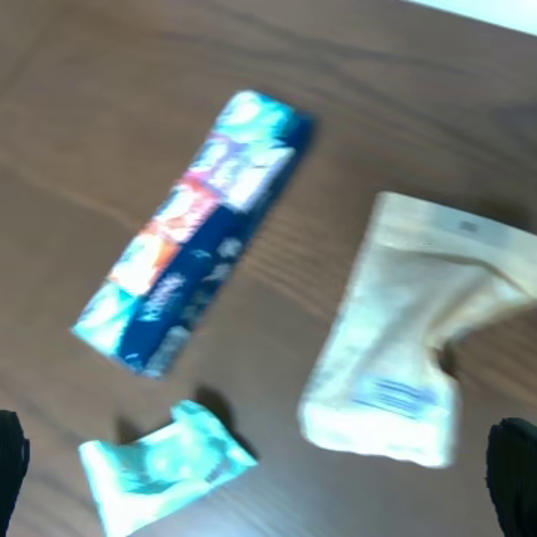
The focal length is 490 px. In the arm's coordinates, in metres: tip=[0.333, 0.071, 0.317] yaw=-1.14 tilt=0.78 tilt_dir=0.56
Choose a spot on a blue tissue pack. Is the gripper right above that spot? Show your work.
Blue tissue pack: at (170, 270)
Spot straight below the gripper: (301, 433)
Offset right in the image ≈ -0.104 m
Offset up in the image ≈ 0.127 m
Image right, in the arm's axes = (cos(yaw), sin(yaw)) = (cos(-1.14), sin(-1.14)) = (0.418, -0.909)
Image up, in the arm's axes = (-sin(yaw), cos(yaw)) = (0.909, 0.418)
Move = offset right × image right + offset up × image up = -0.104 × (0.418, -0.909) + 0.127 × (0.909, 0.418) = (0.072, 0.148) m
Goal = tip + move = (0.333, 0.071) + (0.072, 0.148) = (0.405, 0.219) m
Distance to move = √(0.072² + 0.148²) = 0.165 m
Lined up (within 0.02 m)? 0.165 ≥ 0.02, so no
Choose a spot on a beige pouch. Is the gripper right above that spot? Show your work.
Beige pouch: at (452, 269)
Spot straight below the gripper: (301, 433)
Offset right in the image ≈ 0.125 m
Offset up in the image ≈ 0.126 m
Image right, in the arm's axes = (cos(yaw), sin(yaw)) = (cos(-1.14), sin(-1.14)) = (0.418, -0.909)
Image up, in the arm's axes = (-sin(yaw), cos(yaw)) = (0.909, 0.418)
Move = offset right × image right + offset up × image up = 0.125 × (0.418, -0.909) + 0.126 × (0.909, 0.418) = (0.167, -0.061) m
Goal = tip + move = (0.333, 0.071) + (0.167, -0.061) = (0.500, 0.010) m
Distance to move = √(0.167² + (-0.061)²) = 0.178 m
Lined up (within 0.02 m)? 0.178 ≥ 0.02, so no
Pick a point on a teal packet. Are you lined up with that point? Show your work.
Teal packet: at (151, 475)
Spot straight below the gripper: (301, 433)
Offset right in the image ≈ -0.120 m
Offset up in the image ≈ -0.033 m
Image right, in the arm's axes = (cos(yaw), sin(yaw)) = (cos(-1.14), sin(-1.14)) = (0.418, -0.909)
Image up, in the arm's axes = (-sin(yaw), cos(yaw)) = (0.909, 0.418)
Move = offset right × image right + offset up × image up = -0.120 × (0.418, -0.909) + (-0.033) × (0.909, 0.418) = (-0.080, 0.095) m
Goal = tip + move = (0.333, 0.071) + (-0.080, 0.095) = (0.253, 0.166) m
Distance to move = √((-0.080)² + 0.095²) = 0.124 m
Lined up (within 0.02 m)? 0.124 ≥ 0.02, so no
